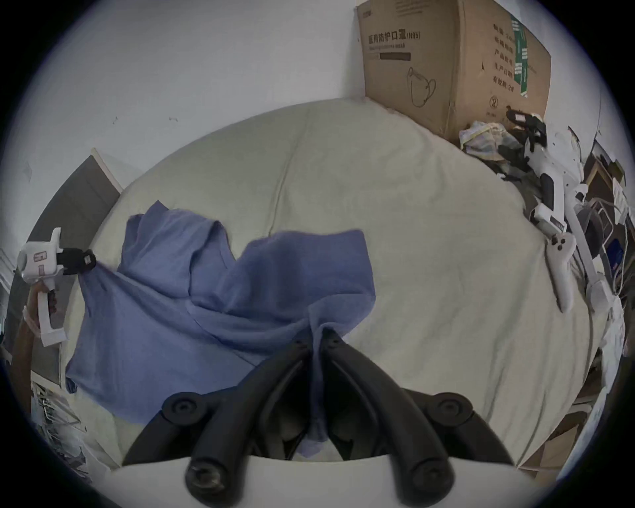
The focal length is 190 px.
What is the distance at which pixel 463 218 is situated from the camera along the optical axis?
201mm

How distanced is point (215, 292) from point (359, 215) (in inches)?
7.58

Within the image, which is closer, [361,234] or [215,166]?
[361,234]

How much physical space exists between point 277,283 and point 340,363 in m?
0.120

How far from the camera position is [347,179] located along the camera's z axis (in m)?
0.269

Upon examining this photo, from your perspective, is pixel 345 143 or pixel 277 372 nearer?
pixel 277 372

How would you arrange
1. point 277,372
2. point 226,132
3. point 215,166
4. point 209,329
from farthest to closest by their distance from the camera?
point 226,132 > point 215,166 > point 209,329 > point 277,372

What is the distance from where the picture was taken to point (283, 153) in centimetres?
35.1

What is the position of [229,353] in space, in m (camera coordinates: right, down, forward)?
(-0.082, 0.093, 0.148)

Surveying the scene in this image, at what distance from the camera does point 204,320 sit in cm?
16.4

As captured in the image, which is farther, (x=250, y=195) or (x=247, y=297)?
(x=250, y=195)

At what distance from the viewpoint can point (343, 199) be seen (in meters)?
0.245

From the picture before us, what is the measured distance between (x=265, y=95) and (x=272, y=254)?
0.841 m

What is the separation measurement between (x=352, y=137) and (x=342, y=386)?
1.418 ft

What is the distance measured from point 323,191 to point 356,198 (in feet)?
0.163

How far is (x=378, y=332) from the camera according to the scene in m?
0.150

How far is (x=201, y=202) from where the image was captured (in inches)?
11.96

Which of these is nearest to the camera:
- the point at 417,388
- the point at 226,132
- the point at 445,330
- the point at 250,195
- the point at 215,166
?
the point at 417,388

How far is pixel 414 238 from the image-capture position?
19.6 centimetres

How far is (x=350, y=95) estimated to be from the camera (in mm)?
668

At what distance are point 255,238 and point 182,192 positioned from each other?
300 mm

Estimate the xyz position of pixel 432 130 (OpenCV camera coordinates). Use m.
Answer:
(0.310, -0.336, 0.372)

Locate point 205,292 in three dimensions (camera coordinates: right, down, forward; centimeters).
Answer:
(-12.8, 4.3, 18.8)
